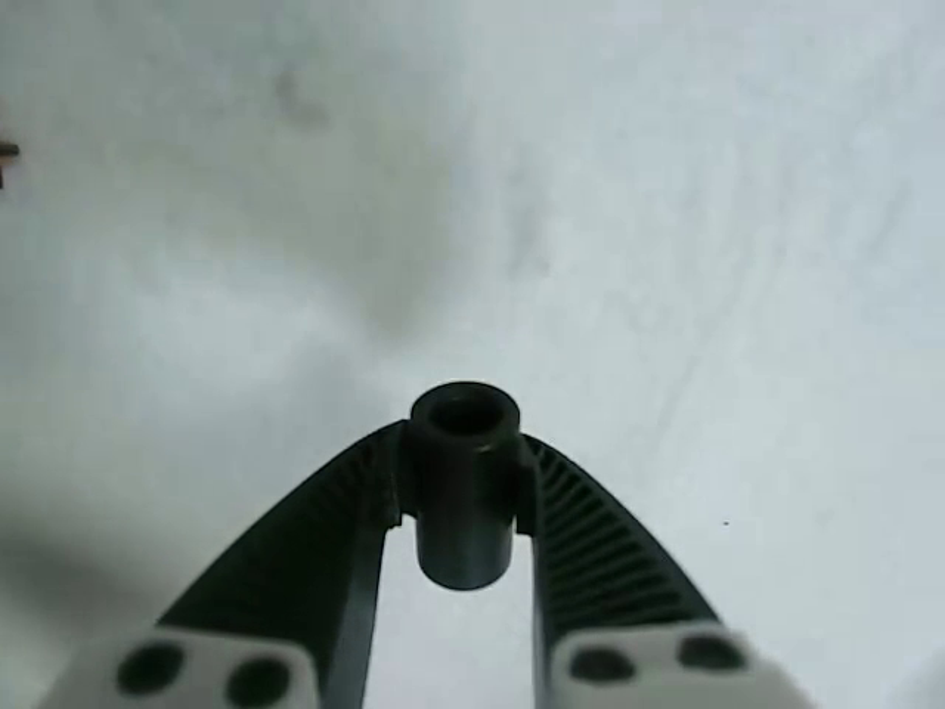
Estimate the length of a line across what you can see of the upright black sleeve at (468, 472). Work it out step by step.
Physical size ≈ 4.3 cm
Edges: (468, 383), (468, 590)
Size in the image = 590 − 383 = 207 px
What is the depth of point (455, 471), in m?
0.12
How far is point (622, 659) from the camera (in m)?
0.07
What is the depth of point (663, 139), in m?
0.14
